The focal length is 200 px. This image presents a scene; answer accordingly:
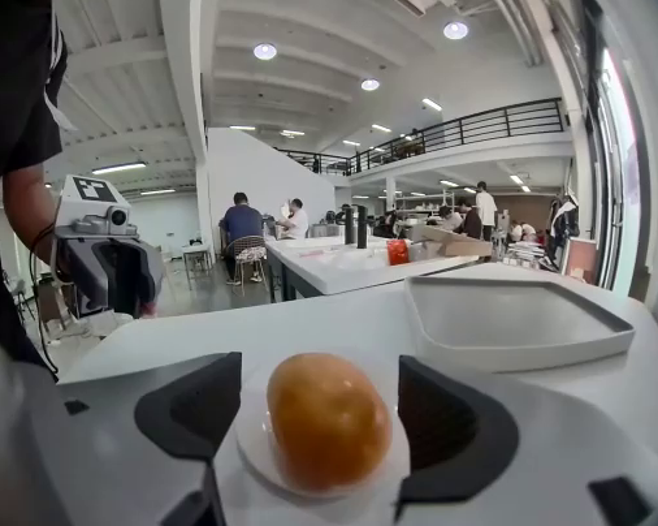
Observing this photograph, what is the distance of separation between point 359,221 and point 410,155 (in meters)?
6.219

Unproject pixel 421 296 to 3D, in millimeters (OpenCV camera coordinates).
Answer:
(190, 68, 383)

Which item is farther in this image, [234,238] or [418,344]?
[234,238]

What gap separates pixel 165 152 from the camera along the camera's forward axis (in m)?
3.058

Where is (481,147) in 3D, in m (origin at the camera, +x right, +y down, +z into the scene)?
(3.828, -2.794, 3.799)

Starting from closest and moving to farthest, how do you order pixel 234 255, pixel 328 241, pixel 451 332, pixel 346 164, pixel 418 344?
pixel 418 344
pixel 451 332
pixel 328 241
pixel 234 255
pixel 346 164

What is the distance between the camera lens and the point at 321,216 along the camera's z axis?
609.2cm

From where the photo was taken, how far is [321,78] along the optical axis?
14.152ft

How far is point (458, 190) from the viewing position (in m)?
5.527

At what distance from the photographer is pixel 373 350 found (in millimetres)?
236

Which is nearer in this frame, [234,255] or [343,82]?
[234,255]

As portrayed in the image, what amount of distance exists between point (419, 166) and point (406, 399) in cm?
653.5

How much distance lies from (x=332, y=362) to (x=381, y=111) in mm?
7062

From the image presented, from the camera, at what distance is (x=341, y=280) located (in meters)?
0.436

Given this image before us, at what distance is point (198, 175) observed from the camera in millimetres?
3697

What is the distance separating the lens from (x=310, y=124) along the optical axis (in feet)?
19.645

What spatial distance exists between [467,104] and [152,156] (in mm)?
7692

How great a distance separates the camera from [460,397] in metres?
0.050

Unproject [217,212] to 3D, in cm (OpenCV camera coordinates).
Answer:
(-259.1, -117.7, 408.7)

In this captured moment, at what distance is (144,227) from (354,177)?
6970 mm

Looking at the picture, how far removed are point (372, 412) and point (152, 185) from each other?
22.239 ft

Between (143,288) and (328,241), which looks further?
(328,241)

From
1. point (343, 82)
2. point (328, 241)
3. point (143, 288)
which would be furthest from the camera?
point (343, 82)
